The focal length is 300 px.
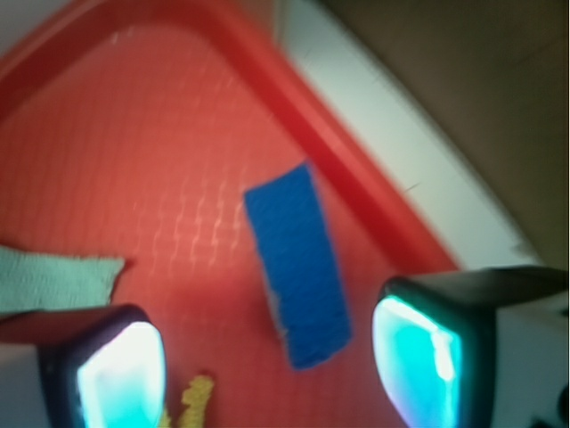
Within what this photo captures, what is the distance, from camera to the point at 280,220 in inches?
4.98

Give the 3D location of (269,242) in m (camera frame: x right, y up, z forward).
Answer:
(-0.001, -0.010, 0.125)

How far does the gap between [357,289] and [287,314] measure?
32mm

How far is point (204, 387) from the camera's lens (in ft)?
0.384

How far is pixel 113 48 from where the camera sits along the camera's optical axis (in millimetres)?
135

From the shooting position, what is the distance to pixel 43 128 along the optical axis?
5.10 inches

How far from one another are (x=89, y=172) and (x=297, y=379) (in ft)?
0.417

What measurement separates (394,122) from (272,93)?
0.060m

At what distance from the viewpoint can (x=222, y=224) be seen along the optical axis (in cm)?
12.7

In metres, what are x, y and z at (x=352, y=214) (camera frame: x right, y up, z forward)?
(0.035, 0.002, 0.127)

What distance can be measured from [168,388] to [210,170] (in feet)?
0.305

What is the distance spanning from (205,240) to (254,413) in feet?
0.246

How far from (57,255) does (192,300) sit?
6.3cm

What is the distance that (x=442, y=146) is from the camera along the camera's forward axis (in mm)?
137

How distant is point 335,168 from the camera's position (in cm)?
12.2

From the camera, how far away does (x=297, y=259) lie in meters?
0.125

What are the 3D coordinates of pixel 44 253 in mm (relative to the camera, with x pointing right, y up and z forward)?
(-99, -16, 123)

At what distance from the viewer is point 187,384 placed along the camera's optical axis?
0.119m
